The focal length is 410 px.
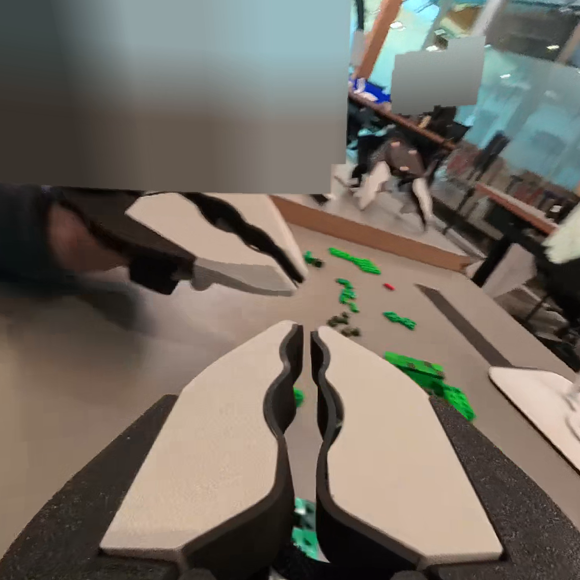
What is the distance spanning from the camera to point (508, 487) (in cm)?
6.7

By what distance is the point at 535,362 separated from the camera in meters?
0.51

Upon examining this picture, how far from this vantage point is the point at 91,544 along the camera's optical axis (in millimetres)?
59

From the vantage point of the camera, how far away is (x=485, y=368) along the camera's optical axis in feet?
1.42

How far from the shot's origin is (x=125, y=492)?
0.07 metres

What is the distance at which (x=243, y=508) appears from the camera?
0.210 ft

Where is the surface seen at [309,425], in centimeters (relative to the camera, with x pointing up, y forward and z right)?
(-8.9, 25.2, 1.3)

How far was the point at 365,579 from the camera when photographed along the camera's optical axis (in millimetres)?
63

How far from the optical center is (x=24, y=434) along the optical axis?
18.1 centimetres

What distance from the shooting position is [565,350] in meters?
2.28
